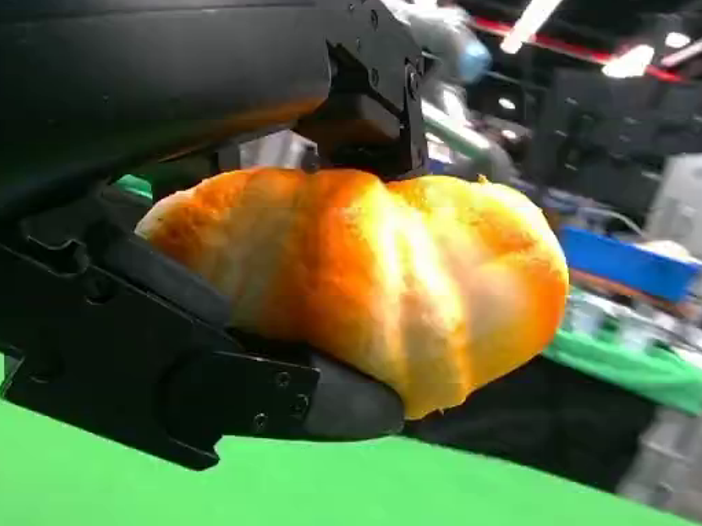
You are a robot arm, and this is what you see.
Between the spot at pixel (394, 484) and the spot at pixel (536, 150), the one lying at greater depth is the spot at pixel (536, 150).
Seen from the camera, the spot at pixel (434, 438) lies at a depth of 90.9 centimeters.
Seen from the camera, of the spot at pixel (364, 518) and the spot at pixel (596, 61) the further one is the spot at pixel (596, 61).
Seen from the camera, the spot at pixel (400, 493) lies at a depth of 43.2 centimeters.
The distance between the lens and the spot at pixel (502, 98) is 425.3 centimeters.
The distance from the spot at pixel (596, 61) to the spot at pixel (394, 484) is 426.1 centimeters.
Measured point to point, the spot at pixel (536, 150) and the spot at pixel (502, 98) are 197.1 centimeters apart.
